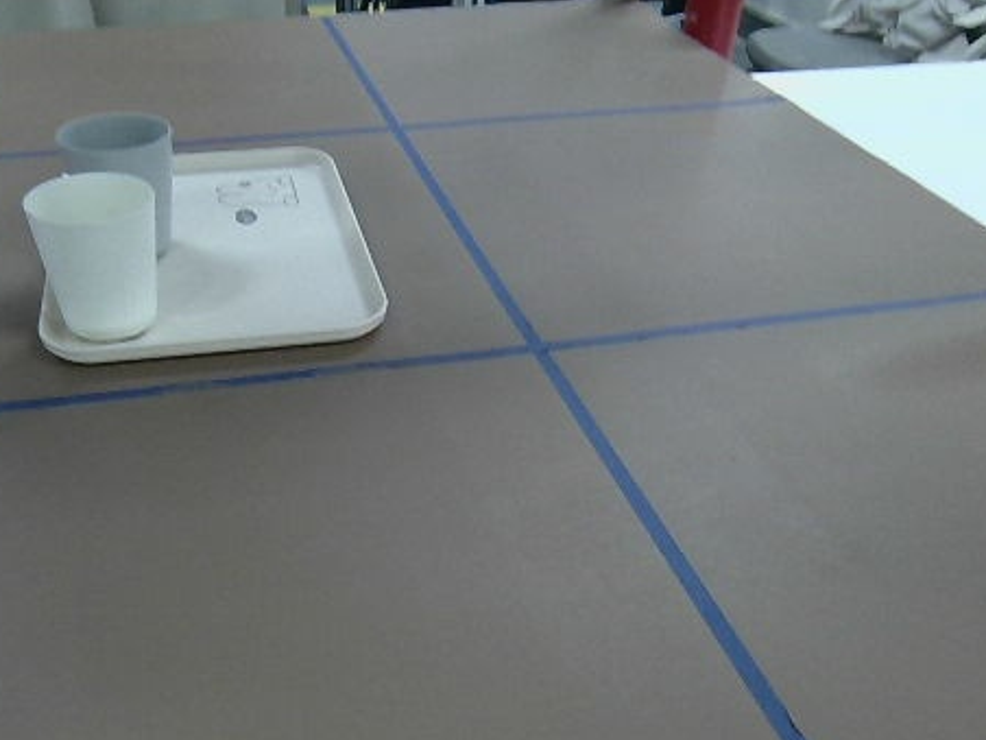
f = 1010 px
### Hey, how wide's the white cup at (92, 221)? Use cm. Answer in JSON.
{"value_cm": 6.7}

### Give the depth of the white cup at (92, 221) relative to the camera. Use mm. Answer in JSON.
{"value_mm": 626}

